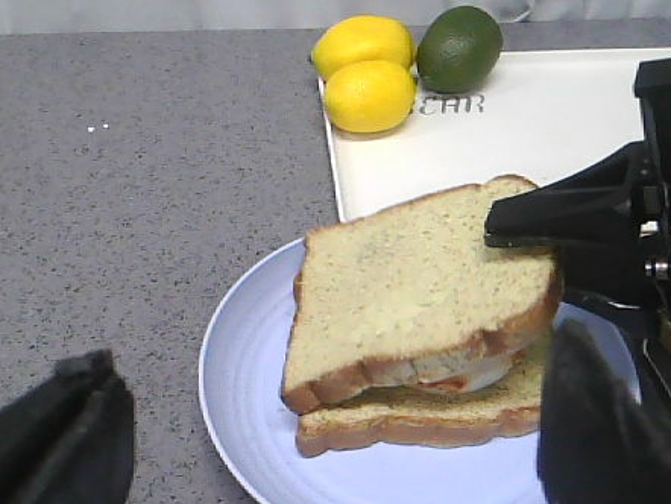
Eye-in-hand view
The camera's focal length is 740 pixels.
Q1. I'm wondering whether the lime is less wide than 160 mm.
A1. yes

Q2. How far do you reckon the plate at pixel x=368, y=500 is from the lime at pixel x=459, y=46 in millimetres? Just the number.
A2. 394

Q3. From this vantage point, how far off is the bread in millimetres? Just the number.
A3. 366

